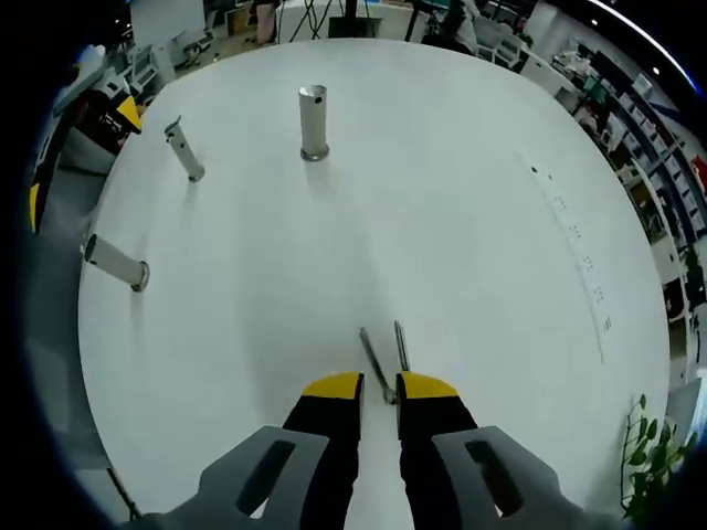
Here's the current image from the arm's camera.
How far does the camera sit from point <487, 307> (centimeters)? 15.5 centimeters.
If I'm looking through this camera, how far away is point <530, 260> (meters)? 0.176 meters.
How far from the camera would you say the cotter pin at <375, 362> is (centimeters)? 13.4 centimeters.
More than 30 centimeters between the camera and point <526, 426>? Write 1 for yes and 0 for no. 0
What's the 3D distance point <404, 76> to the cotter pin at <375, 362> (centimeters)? 38.3 centimeters.
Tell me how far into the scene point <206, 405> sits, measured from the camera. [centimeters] 10.7 centimeters.
